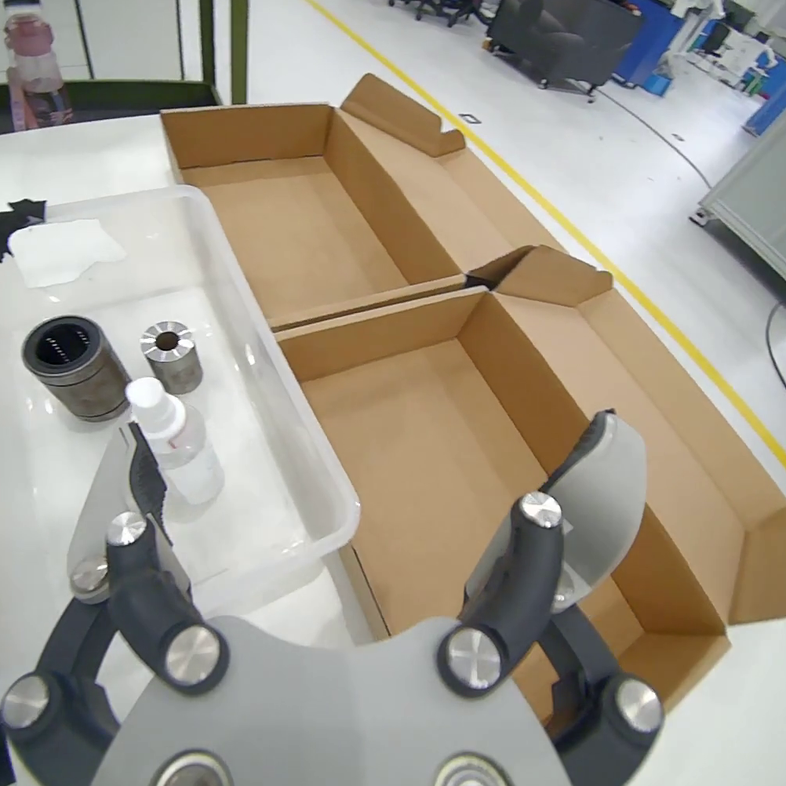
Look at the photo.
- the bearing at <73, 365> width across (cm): 5.1
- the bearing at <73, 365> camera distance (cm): 24.3
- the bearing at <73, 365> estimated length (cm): 8.2
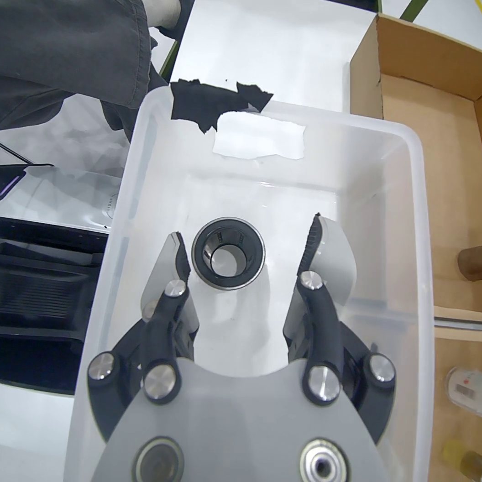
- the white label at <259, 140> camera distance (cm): 18.0
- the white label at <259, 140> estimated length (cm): 7.1
